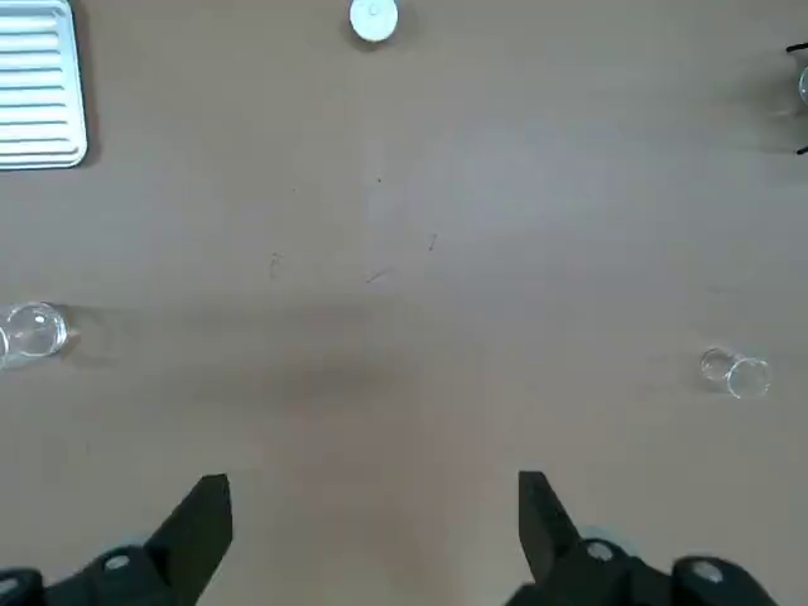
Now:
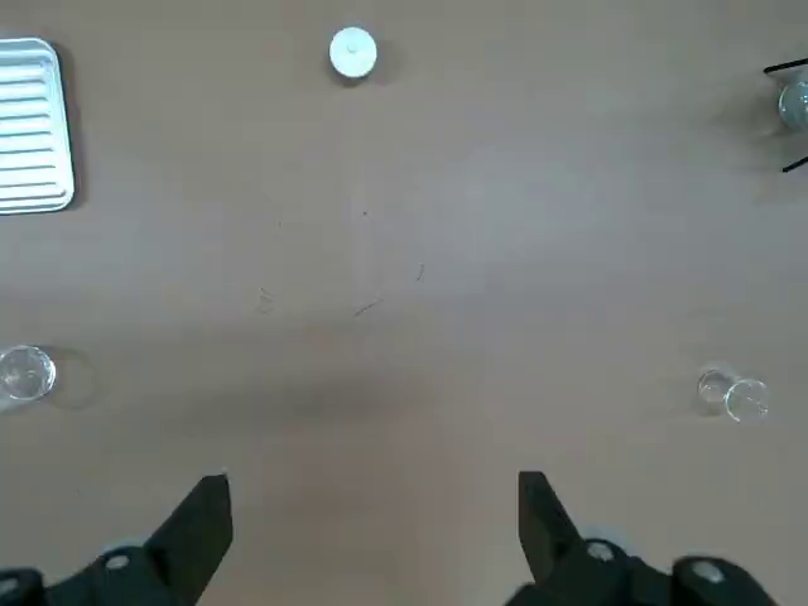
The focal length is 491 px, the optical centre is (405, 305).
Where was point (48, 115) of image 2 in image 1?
[61, 69]
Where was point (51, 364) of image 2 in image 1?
[62, 322]
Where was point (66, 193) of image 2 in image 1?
[78, 150]
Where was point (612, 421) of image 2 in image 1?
[615, 395]
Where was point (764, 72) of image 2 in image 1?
[786, 51]
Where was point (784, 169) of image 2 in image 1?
[799, 151]
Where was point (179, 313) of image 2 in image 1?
[191, 275]
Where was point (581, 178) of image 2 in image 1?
[596, 153]
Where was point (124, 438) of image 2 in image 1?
[133, 398]
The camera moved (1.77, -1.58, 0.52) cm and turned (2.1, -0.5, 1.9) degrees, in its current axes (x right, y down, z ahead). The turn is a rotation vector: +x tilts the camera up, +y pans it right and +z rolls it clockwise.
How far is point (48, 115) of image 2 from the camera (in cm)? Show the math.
Match in image 1: (61, 69)
Lens distortion: small
Corrected for the turn = (61, 69) rotated by (-2.1, 0.5, -1.9) degrees = (66, 103)
Shift in x = 66 - 48 = 18 px
Pixels from centre = 66 - 405 = -339 px
Depth = (focal length * move right - pixels from centre * move ahead) / shift = (491 * 1.77 - (-339) * 0.52) / 18 = (869.07 - (-176.28)) / 18 = 1045.35 / 18 = 58.1 cm
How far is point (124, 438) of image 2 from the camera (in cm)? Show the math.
Match in image 1: (133, 398)
Lens distortion: small
Corrected for the turn = (133, 398) rotated by (-2.1, 0.5, -1.9) degrees = (140, 425)
Shift in x = 140 - 124 = 16 px
Pixels from centre = 140 - 405 = -265 px
Depth = (focal length * move right - pixels from centre * move ahead) / shift = (491 * 1.77 - (-265) * 0.52) / 16 = (869.07 - (-137.8)) / 16 = 1006.87 / 16 = 62.9 cm
